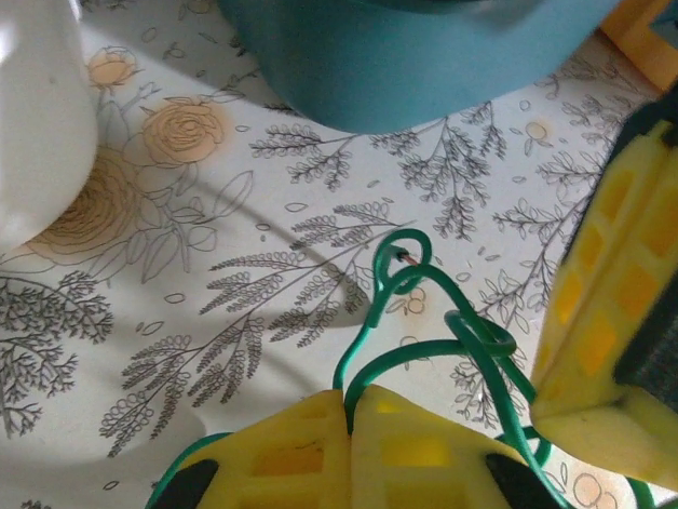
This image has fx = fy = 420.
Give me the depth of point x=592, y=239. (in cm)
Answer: It's roughly 9.0 cm from the lens.
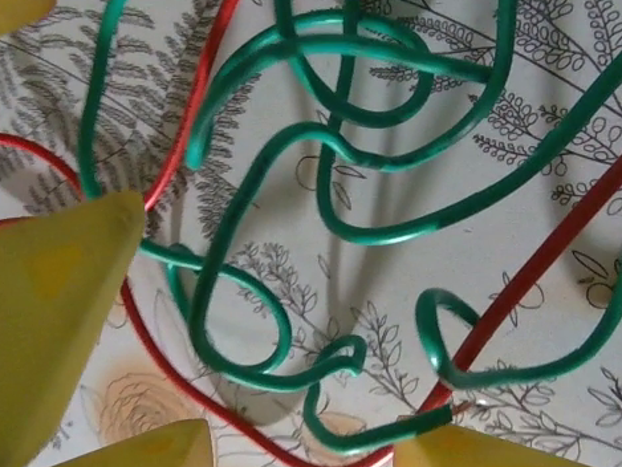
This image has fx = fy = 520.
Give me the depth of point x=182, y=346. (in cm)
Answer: It's roughly 13.8 cm from the lens.
